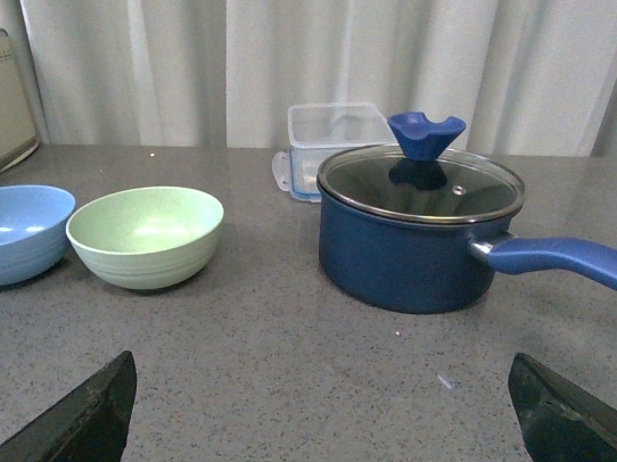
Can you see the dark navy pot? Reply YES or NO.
YES
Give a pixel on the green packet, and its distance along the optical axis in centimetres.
can't see any green packet
